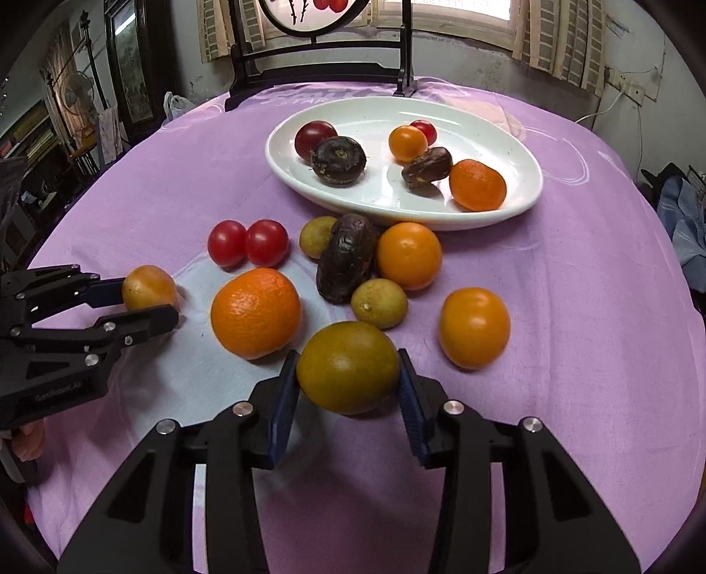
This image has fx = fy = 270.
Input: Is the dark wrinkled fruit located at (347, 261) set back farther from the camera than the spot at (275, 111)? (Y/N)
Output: N
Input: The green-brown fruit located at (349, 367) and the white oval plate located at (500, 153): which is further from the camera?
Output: I'd go with the white oval plate.
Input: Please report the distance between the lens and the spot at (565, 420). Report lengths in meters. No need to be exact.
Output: The depth is 0.10 m.
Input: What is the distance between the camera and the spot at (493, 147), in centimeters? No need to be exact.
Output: Approximately 24 cm.
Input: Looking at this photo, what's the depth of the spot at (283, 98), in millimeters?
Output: Roughly 401 mm from the viewpoint.
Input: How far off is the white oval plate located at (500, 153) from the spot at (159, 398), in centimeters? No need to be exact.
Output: It comes to 36 cm.
